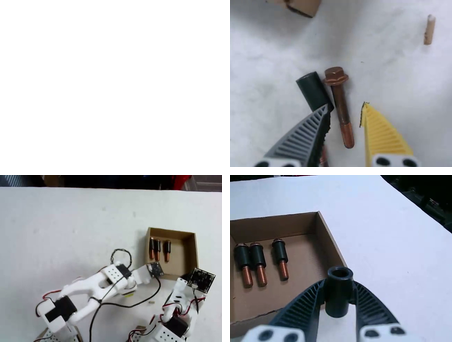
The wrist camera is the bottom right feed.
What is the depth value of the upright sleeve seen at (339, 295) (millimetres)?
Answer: about 119 millimetres
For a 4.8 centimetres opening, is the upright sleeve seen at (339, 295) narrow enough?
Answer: yep
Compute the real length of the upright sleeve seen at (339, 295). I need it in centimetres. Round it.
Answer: about 4 centimetres
